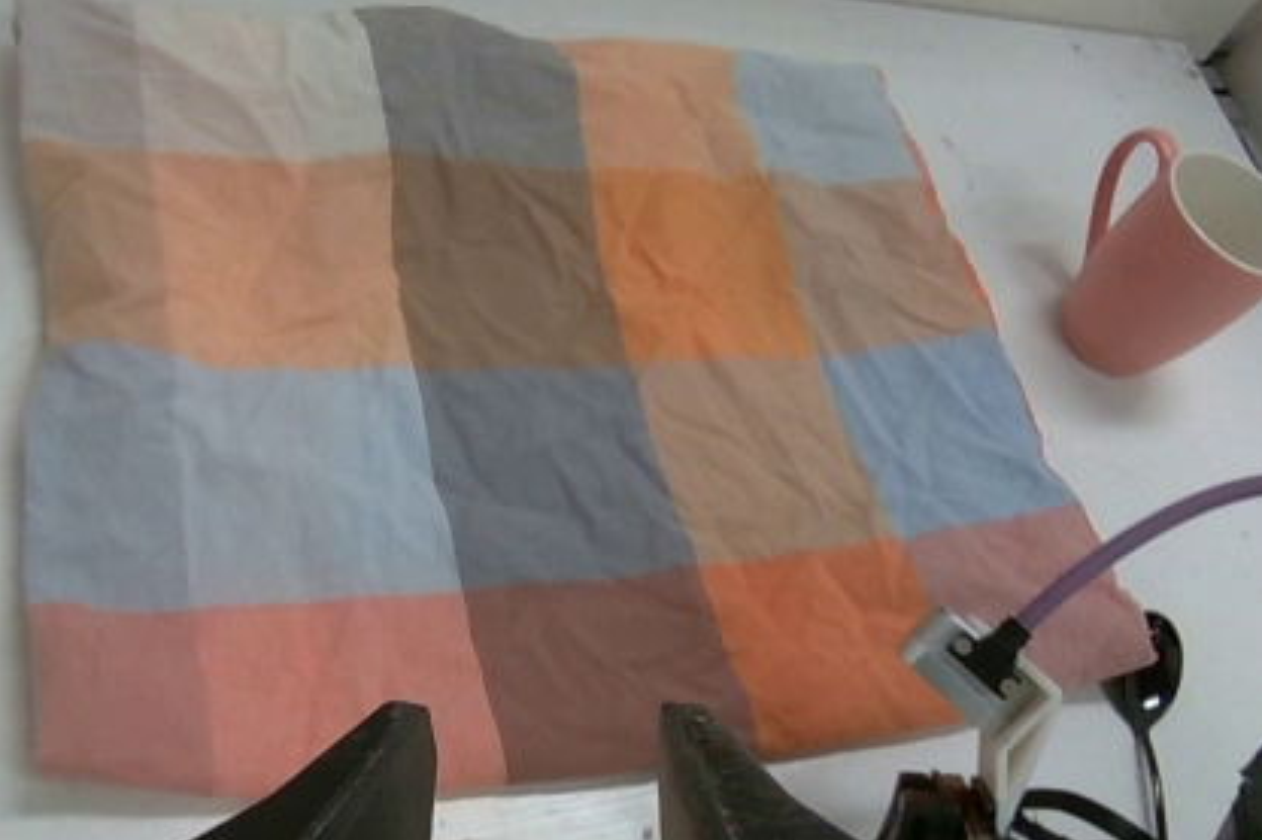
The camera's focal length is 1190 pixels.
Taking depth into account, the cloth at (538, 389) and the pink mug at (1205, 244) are 0.33 m apart.
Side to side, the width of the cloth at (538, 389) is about 0.45 m.
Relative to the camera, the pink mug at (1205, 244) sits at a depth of 0.56 m.
